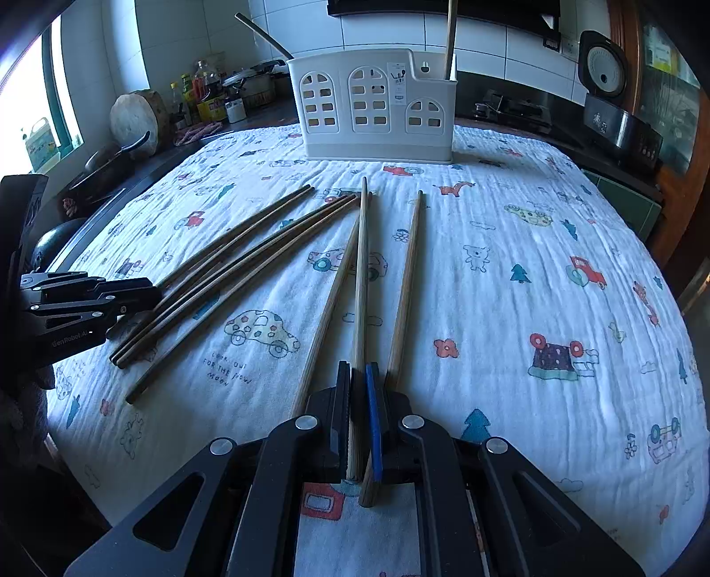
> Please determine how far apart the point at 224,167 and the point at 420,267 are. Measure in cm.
36.3 cm
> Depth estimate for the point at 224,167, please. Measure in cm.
35.9 cm
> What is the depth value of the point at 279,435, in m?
0.068 m
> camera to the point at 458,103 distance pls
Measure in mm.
679 mm
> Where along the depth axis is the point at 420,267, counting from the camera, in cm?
17.2 cm
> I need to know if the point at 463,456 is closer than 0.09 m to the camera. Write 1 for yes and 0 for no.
1
